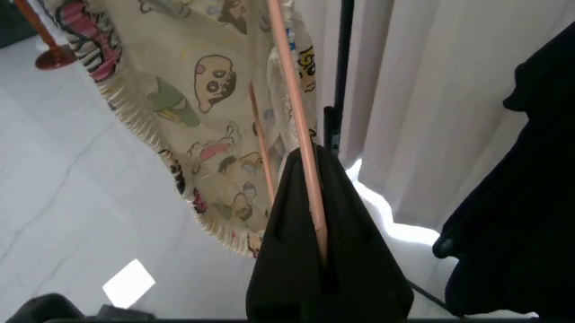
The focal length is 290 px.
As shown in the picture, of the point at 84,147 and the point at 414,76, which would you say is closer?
the point at 414,76

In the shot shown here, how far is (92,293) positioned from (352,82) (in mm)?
1321

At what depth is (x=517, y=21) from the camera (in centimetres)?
64.3

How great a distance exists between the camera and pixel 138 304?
1.091m

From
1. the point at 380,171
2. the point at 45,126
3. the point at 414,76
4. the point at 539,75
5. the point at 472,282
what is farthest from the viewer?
the point at 45,126

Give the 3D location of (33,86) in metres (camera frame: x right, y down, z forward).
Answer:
(-1.860, -0.551, 2.119)

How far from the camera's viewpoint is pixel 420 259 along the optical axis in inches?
42.85

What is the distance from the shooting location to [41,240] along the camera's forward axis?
132.0 centimetres

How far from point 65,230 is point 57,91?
123.1cm

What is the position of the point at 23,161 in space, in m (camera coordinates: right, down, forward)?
(-1.512, 0.004, 1.657)

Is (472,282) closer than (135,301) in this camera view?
Yes

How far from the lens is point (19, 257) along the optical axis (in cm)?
128.3

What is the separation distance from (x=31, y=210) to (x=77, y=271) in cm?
51.1

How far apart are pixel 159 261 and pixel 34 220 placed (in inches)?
29.35

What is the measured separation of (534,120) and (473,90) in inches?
16.01

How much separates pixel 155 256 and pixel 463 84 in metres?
1.283

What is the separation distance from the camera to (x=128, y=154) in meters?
1.568

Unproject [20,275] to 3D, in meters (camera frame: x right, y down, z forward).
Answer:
(-1.137, 0.500, 1.229)

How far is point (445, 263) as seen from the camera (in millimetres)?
1064

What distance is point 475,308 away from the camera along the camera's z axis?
0.664 metres

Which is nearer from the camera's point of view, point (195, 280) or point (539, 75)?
point (539, 75)

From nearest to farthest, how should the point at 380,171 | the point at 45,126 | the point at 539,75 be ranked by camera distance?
the point at 539,75, the point at 380,171, the point at 45,126

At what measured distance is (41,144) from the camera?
1725mm
